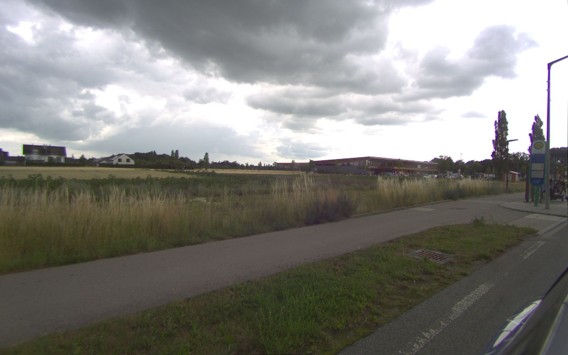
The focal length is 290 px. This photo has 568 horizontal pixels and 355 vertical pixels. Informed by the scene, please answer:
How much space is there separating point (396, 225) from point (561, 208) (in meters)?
8.74

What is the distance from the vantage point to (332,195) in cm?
1097

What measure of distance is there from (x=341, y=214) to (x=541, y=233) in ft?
17.4

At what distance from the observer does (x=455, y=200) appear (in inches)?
618

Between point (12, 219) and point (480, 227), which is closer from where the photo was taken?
point (12, 219)

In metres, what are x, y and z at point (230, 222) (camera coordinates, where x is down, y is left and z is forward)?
(1.27, 1.36, 8.13)

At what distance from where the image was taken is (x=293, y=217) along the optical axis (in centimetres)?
904

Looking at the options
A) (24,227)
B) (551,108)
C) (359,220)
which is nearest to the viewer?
(24,227)

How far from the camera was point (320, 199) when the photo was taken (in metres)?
9.88

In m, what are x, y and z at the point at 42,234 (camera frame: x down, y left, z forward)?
(1.07, 4.42, 5.45)

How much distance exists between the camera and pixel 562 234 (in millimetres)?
7350

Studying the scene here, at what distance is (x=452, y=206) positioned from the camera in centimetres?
1291

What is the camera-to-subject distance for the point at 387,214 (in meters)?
10.9

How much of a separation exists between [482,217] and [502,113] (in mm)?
82820

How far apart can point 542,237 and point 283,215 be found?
21.3 feet

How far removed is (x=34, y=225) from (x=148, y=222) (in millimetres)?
1998

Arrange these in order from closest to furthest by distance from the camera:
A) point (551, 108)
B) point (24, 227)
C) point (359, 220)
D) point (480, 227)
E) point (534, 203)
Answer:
point (24, 227) → point (480, 227) → point (359, 220) → point (551, 108) → point (534, 203)

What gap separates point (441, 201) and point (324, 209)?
8.97 m

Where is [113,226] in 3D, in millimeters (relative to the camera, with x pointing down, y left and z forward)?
(1036, 3428, 6029)

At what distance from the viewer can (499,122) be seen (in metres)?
74.8

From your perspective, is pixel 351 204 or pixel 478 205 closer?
pixel 351 204

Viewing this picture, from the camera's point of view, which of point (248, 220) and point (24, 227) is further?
point (248, 220)

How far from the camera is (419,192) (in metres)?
14.9
